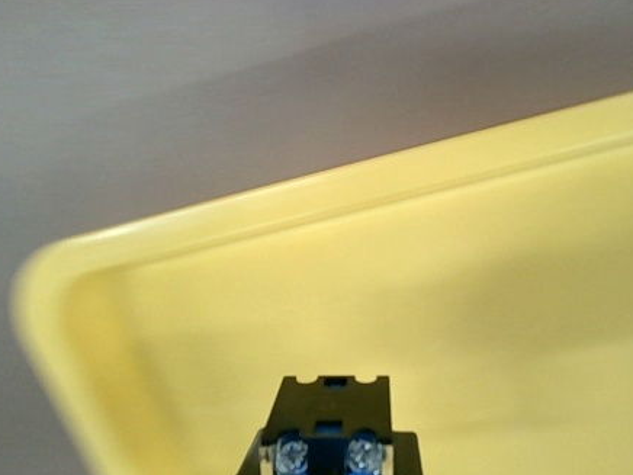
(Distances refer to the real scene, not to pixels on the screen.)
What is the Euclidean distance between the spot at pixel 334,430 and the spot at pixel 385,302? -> about 11.7 cm
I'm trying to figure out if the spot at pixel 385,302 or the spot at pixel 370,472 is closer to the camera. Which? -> the spot at pixel 370,472
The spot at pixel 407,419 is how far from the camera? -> about 25.5 cm
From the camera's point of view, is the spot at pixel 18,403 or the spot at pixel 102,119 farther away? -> the spot at pixel 18,403
